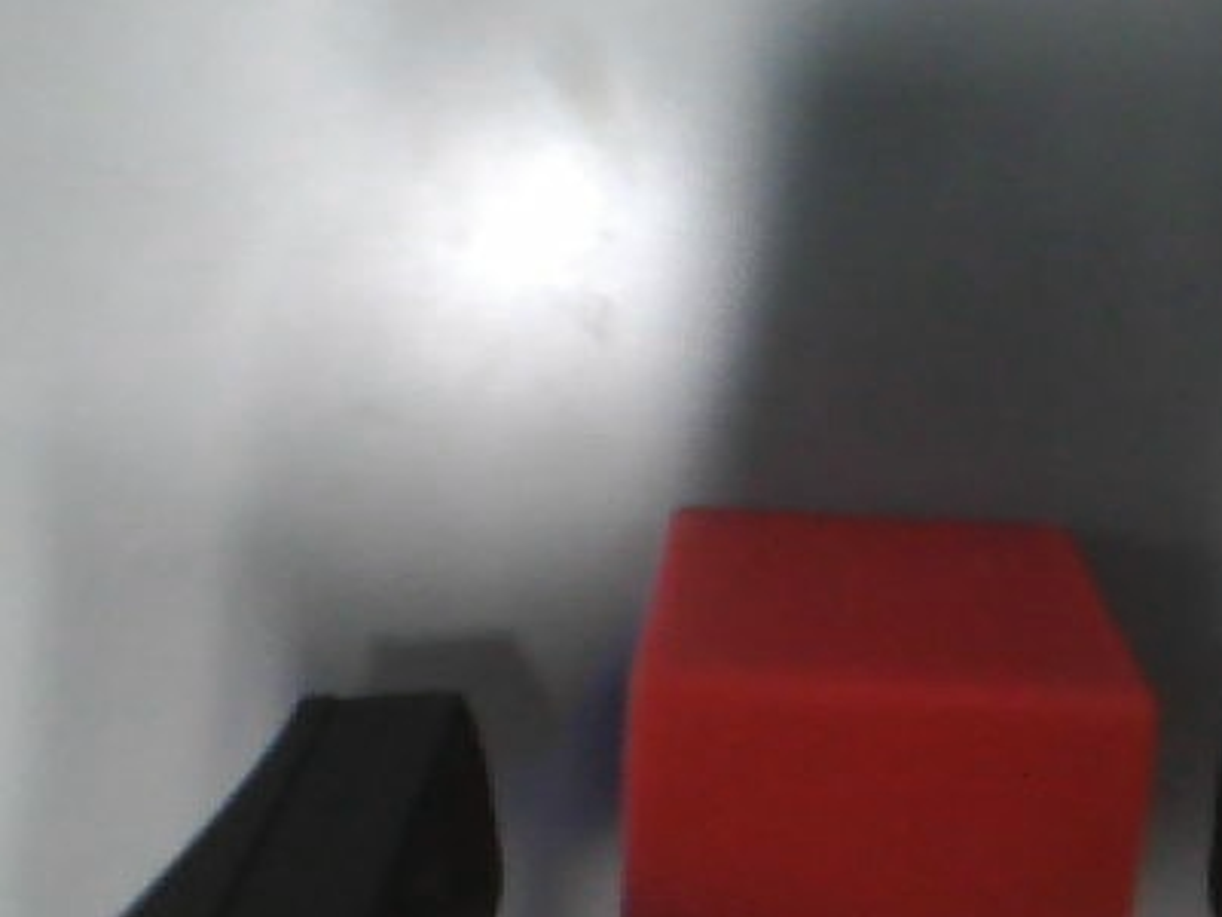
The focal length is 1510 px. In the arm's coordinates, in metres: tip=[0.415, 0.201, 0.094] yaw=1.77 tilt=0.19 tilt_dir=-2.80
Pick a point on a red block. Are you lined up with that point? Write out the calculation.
Red block: pixel (893, 744)
Spot straight below the gripper: (831, 780)
Gap right in the picture: about 0.004 m
Gap up in the picture: about 0.010 m
Picture right, in the arm's axes = (cos(yaw), sin(yaw)) = (cos(1.77), sin(1.77)) = (-0.198, 0.980)
Picture up, in the arm's axes = (-sin(yaw), cos(yaw)) = (-0.980, -0.198)
Move = gap right * picture right + gap up * picture up = 0.004 * (-0.198, 0.980) + 0.010 * (-0.980, -0.198) = (-0.011, 0.002) m
Goal = tip + move = (0.415, 0.201) + (-0.011, 0.002) = (0.404, 0.203) m
Length of the move = sqrt((-0.011)^2 + 0.002^2) = 0.011 m
Lined up (within 0.02 m)? 0.011 < 0.02, so yes
